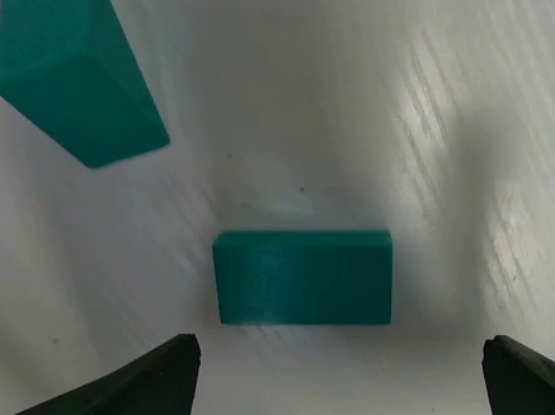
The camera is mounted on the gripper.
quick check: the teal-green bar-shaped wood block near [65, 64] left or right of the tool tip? left
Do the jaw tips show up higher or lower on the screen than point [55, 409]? higher
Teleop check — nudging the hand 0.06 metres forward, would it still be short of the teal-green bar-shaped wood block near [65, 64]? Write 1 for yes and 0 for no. 0
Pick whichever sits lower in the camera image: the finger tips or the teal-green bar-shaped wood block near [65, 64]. the finger tips
